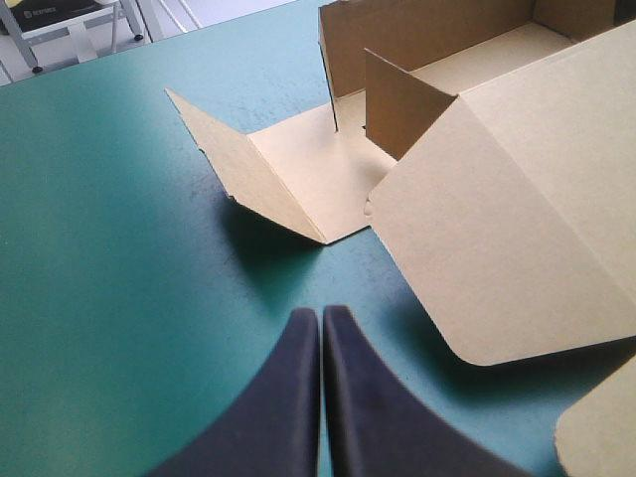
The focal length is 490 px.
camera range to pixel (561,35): 56.9 centimetres
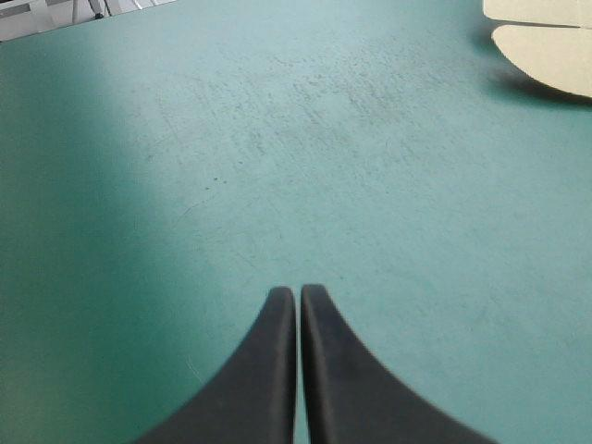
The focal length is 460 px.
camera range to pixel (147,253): 36.1 centimetres
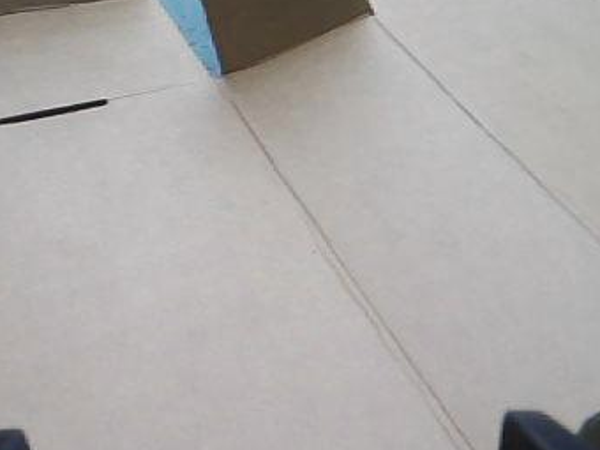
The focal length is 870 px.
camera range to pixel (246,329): 35.9 centimetres
